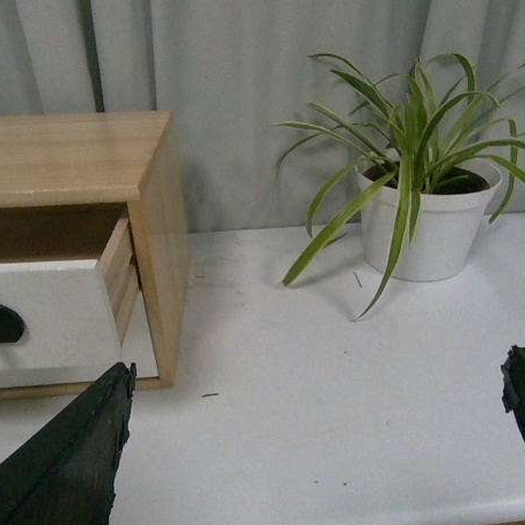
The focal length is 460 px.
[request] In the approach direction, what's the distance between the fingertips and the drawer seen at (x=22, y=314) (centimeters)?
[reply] 15.3 centimetres
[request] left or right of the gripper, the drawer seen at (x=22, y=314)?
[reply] Left
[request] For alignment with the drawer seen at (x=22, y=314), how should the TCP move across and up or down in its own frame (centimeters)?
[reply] Left: 15.8 centimetres / down: 10.1 centimetres
